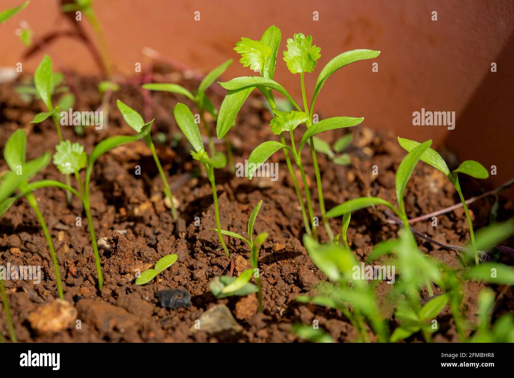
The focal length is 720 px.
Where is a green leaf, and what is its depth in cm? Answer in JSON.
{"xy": [256, 83], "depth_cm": 19.5}
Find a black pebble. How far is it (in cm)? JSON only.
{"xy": [174, 298], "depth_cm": 20.2}
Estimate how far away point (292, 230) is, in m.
0.237
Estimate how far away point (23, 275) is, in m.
0.212
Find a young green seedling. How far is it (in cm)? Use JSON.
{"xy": [290, 120], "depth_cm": 20.1}
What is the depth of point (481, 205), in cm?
24.0
